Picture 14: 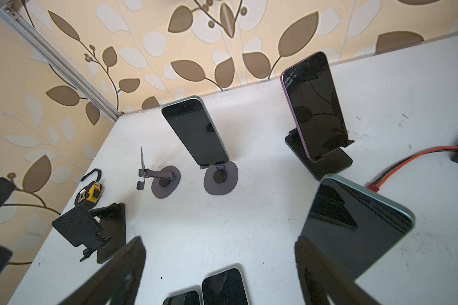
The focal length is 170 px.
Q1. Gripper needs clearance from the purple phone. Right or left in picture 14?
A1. left

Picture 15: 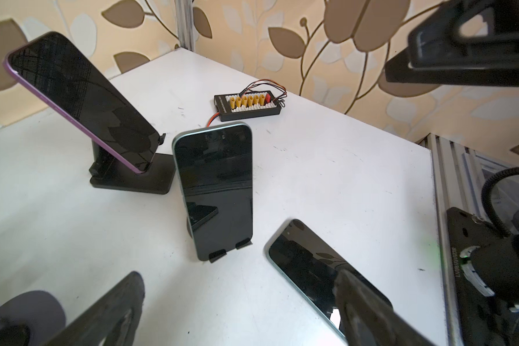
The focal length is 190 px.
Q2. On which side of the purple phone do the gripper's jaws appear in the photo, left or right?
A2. right

